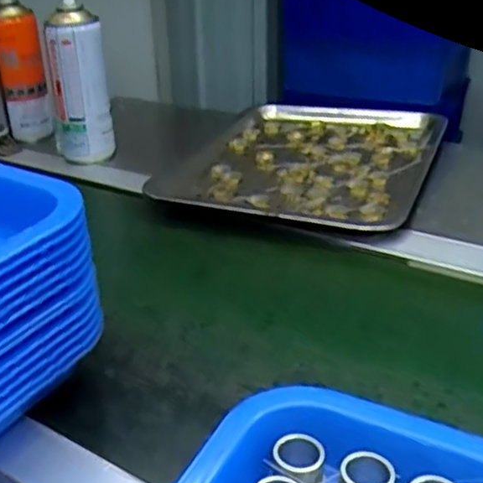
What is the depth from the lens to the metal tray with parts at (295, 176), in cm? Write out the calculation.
Opposite edges: (150, 178), (419, 195)
Physical size across the line of sight ~ 30.1 cm
Size in pixels = sqrt((419 - 150)**2 + (195 - 178)**2) = 270 px
Focal length ~ 650 px
Distance from the camera = focal length * physical size / size in pixels = 650 * 30.1 / 270 = 72.5 cm
